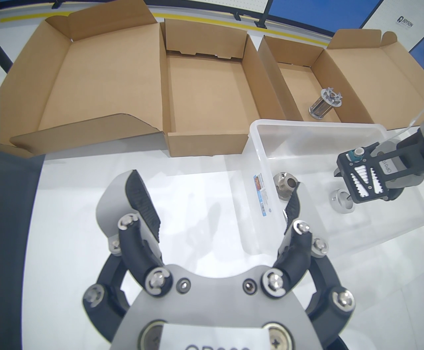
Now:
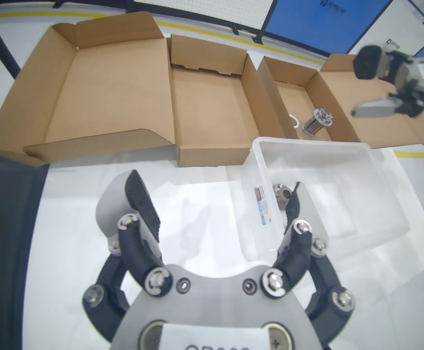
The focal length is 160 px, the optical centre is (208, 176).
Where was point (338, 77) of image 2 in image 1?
[346, 54]
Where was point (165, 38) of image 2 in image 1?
[158, 23]
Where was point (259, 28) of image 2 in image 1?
[262, 11]
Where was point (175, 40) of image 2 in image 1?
[169, 24]
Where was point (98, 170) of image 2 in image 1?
[91, 164]
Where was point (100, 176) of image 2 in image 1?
[93, 170]
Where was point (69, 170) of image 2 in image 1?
[62, 165]
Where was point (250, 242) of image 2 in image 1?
[251, 234]
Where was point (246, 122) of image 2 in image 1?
[246, 107]
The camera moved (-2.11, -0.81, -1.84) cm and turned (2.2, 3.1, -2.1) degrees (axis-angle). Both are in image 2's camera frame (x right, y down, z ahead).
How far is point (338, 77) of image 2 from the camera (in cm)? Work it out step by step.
In image 1: (346, 54)
Lens distortion: too large to triangulate
Depth ≈ 47.7 cm
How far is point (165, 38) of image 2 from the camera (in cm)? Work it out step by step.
In image 1: (158, 23)
Lens distortion: too large to triangulate
Depth ≈ 35.2 cm
